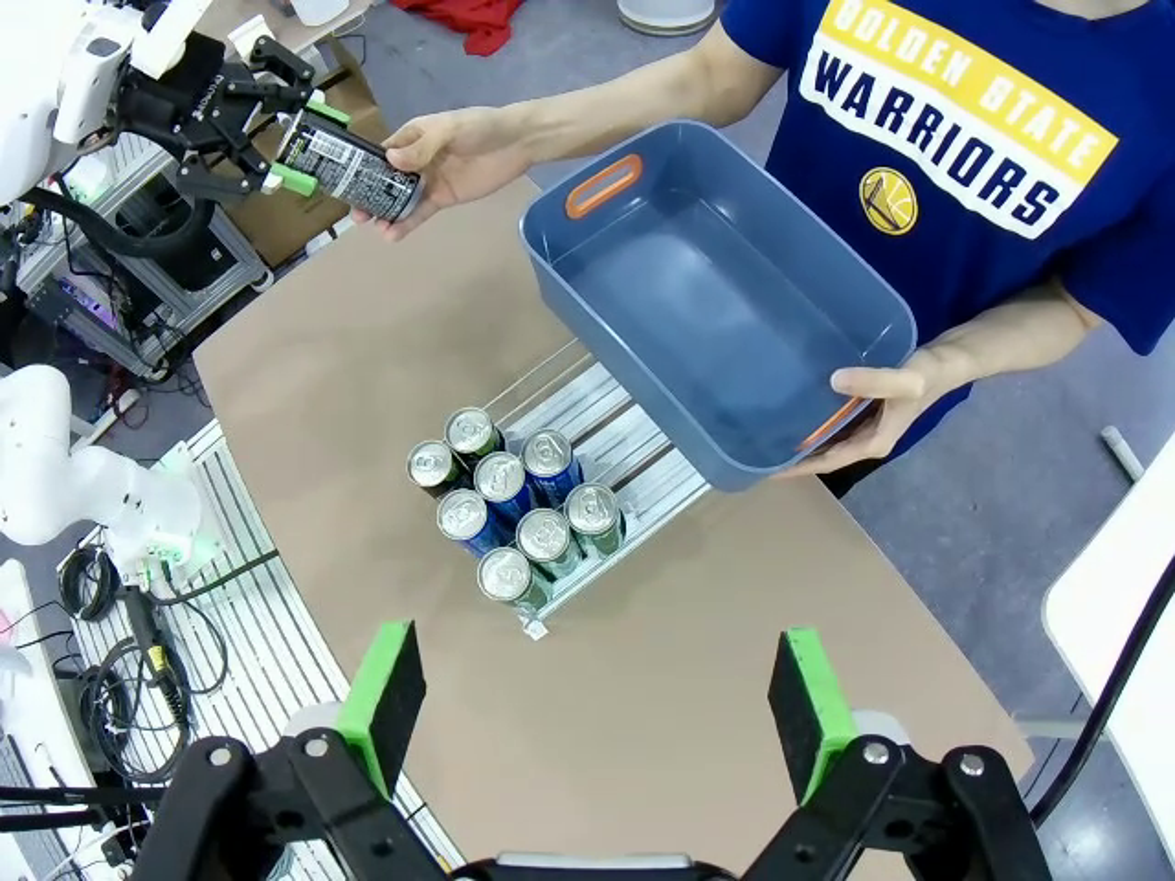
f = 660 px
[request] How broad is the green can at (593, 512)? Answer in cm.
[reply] 4.9 cm
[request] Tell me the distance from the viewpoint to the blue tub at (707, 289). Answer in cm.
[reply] 57.1 cm
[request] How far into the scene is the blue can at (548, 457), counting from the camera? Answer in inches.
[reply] 25.7 in
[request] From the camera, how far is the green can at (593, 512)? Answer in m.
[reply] 0.629 m
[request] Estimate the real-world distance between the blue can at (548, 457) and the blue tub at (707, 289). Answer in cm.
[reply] 22.5 cm
